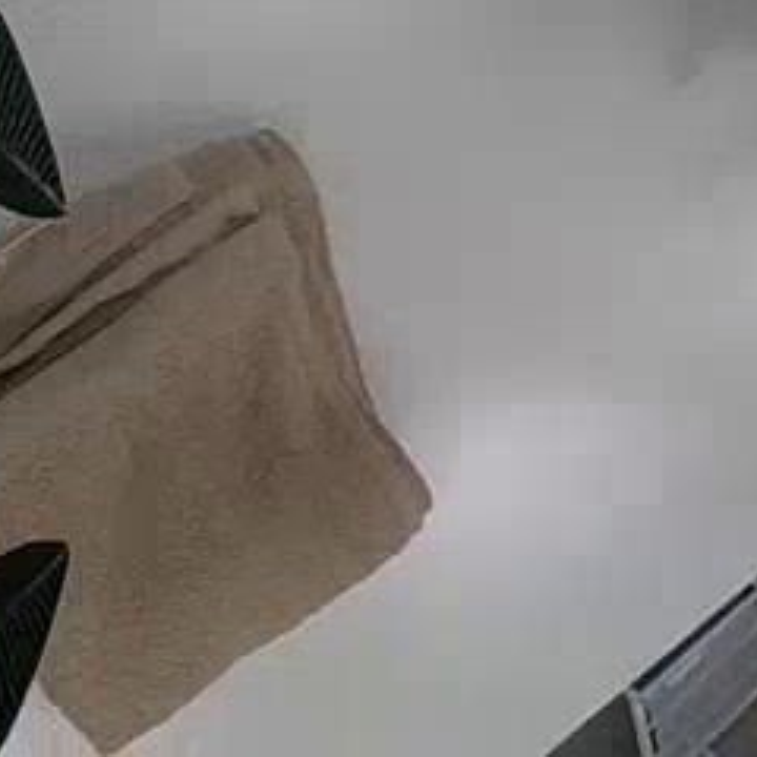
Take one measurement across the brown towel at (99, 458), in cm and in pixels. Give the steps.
Actual size: about 20.2 cm
Opposite edges: (7, 230), (194, 695)
Size in pixels = sqrt((194 - 7)^2 + (695 - 230)^2) = 501 px
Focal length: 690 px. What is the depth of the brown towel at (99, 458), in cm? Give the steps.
Distance from the camera = focal length * actual size / size in pixels = 690 * 20.2 / 501 = 27.8 cm
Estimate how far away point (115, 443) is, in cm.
27.1
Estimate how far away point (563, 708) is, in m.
0.461
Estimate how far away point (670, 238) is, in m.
0.422
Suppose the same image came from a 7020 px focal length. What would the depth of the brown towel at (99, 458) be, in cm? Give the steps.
Distance from the camera = focal length * actual size / size in pixels = 7020 * 20.2 / 501 = 283.0 cm
